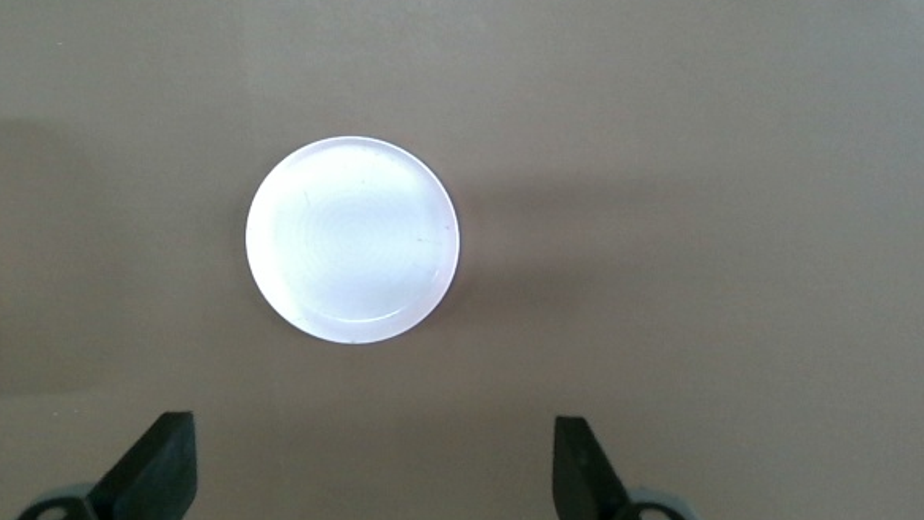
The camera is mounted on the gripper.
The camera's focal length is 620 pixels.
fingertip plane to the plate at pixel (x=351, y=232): 38.5 centimeters.
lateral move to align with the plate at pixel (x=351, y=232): Left 4.8 centimeters.
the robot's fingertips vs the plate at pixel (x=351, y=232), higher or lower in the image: Lower.
